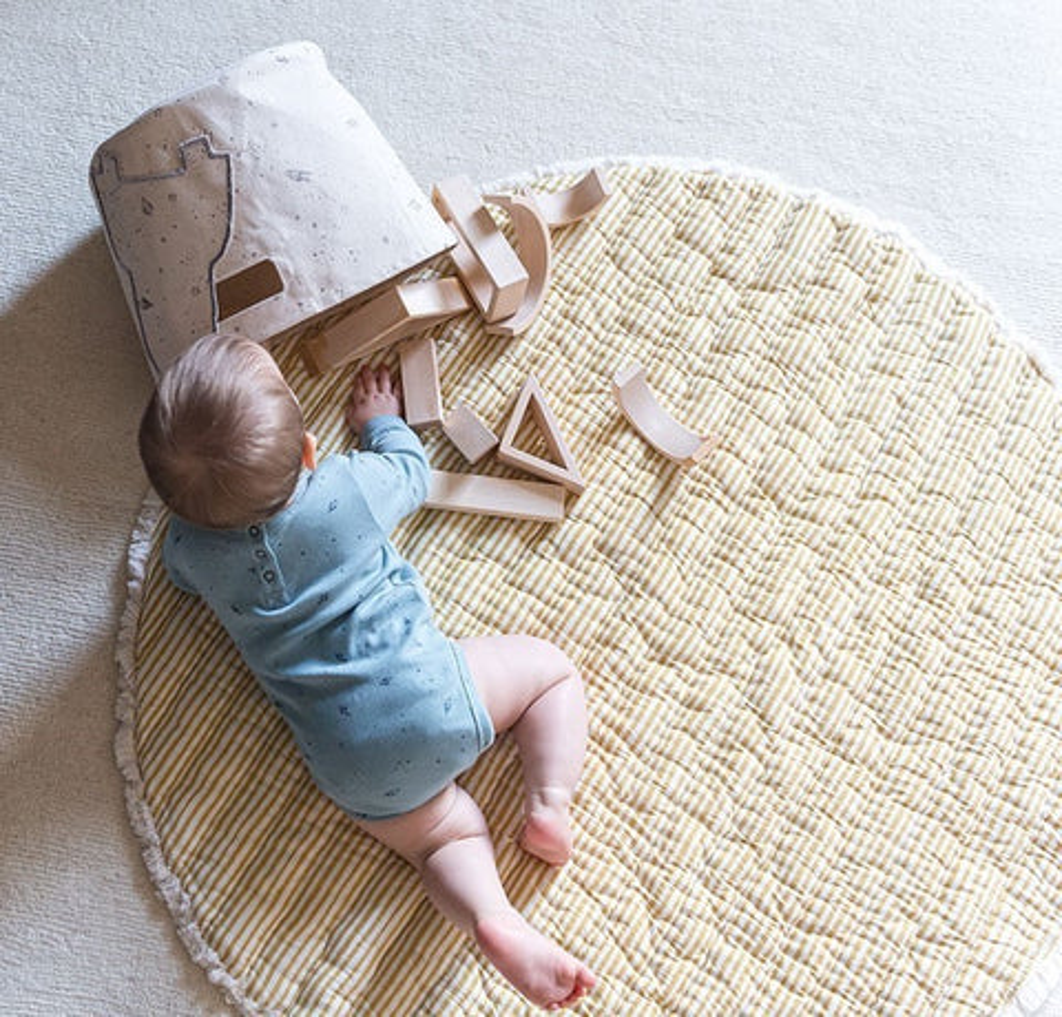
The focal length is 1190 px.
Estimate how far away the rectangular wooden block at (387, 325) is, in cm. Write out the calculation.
Endpoints: (304, 354), (462, 286)
True size ~ 17.9 cm
Size in pixels = sqrt((462 - 304)**2 + (354 - 286)**2) = 172 px
Depth = focal length * true size / size in pixels = 1190 * 17.9 / 172 = 123.8 cm
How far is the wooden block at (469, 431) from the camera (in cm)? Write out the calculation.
Endpoints: (446, 410), (485, 457)
True size ~ 6.3 cm
Size in pixels = sqrt((485 - 446)**2 + (457 - 410)**2) = 61 px
Depth = focal length * true size / size in pixels = 1190 * 6.3 / 61 = 122.9 cm
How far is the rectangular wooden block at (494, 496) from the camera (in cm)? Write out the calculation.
Endpoints: (429, 489), (564, 505)
True size ~ 14.0 cm
Size in pixels = sqrt((564 - 429)**2 + (505 - 489)**2) = 136 px
Depth = focal length * true size / size in pixels = 1190 * 14.0 / 136 = 122.5 cm
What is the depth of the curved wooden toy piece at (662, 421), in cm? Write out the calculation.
Endpoints: (615, 375), (700, 460)
True size ~ 12.7 cm
Size in pixels = sqrt((700 - 615)**2 + (460 - 375)**2) = 120 px
Depth = focal length * true size / size in pixels = 1190 * 12.7 / 120 = 125.9 cm
